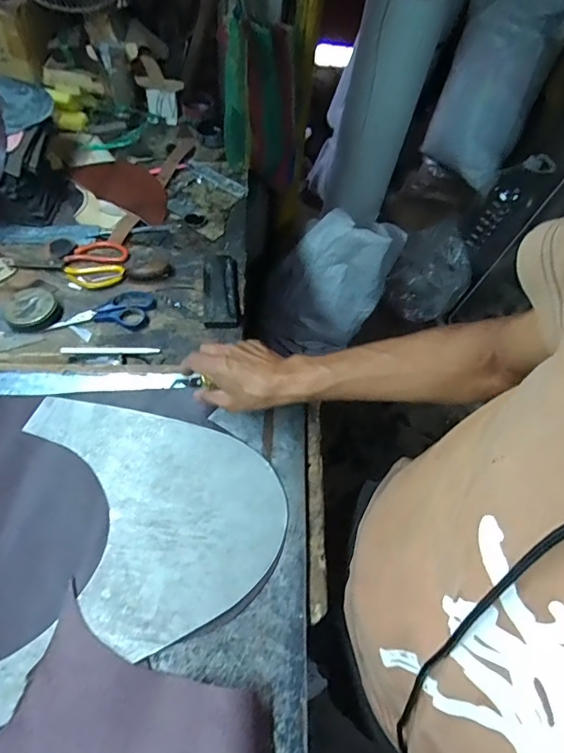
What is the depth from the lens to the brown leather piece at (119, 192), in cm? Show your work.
Edge pixels: (71, 170), (166, 218)
True size parallel to the image plane: about 21.5 cm
Apparent size = sqrt((166 - 71)^2 + (218 - 170)^2) = 106 px
Focal length: about 450 px
Depth = focal length * true size / apparent size = 450 * 21.5 / 106 = 91.3 cm
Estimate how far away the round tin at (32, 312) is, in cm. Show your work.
Edge pixels: (3, 310), (62, 310)
True size parallel to the image plane: about 9.1 cm
Apparent size = 62 - 3 = 59 px
Depth = focal length * true size / apparent size = 450 * 9.1 / 59 = 69.4 cm
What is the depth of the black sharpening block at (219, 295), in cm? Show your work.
Edge pixels: (221, 254), (222, 328)
True size parallel to the image plane: about 12.2 cm
Apparent size = sqrt((222 - 221)^2 + (328 - 254)^2) = 74 px
Depth = focal length * true size / apparent size = 450 * 12.2 / 74 = 74.2 cm
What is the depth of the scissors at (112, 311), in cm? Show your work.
Edge pixels: (52, 324), (144, 327)
True size parallel to the image plane: about 14.5 cm
Apparent size = sqrt((144 - 52)^2 + (327 - 324)^2) = 92 px
Depth = focal length * true size / apparent size = 450 * 14.5 / 92 = 70.9 cm
